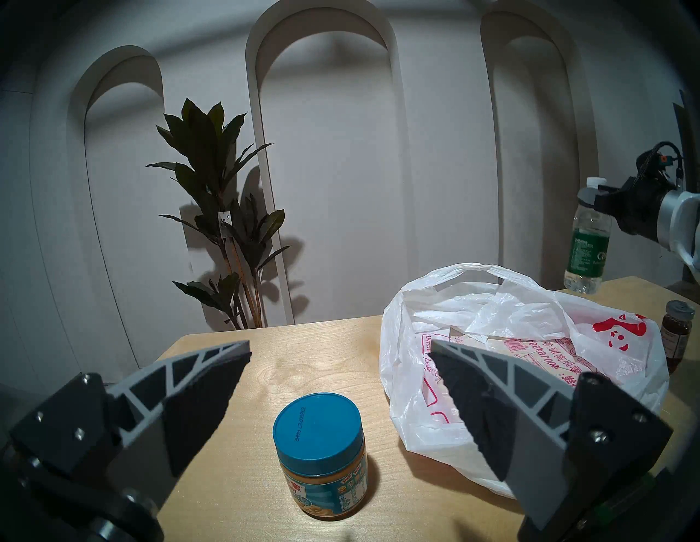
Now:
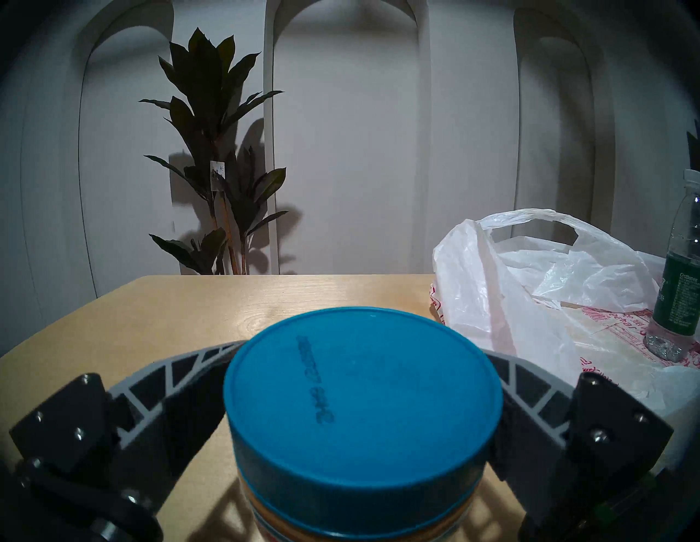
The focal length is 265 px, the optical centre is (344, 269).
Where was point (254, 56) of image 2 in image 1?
[242, 116]
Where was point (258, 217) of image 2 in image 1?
[265, 254]
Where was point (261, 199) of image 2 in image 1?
[266, 238]
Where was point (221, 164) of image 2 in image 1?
[227, 213]
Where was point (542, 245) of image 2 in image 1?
[478, 288]
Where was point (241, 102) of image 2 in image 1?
[237, 157]
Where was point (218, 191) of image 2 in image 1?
[227, 237]
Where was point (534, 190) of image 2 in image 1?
[520, 193]
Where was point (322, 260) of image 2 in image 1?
[327, 282]
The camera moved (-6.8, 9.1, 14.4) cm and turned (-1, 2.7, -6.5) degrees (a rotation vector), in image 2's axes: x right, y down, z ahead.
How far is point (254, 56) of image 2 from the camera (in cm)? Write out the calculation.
Match in image 1: (242, 116)
Lens distortion: too large to triangulate
Estimated depth ≈ 90.7 cm
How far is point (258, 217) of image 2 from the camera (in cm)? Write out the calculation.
Match in image 1: (265, 254)
Lens distortion: small
With the camera's turn undone = (265, 254) rotated by (1, -2.7, 6.5) degrees = (254, 239)
Parallax in y = 239 - 217 = 22 px
Pixels from centre = 239 - 269 = -30 px
Depth = (focal length × move down - pixels from centre × move ahead) / parallax = (265 × 9.1 - (-30) × 14.4) / 22 = (2411.5 - (-432)) / 22 = 2843.5 / 22 = 129.2 cm
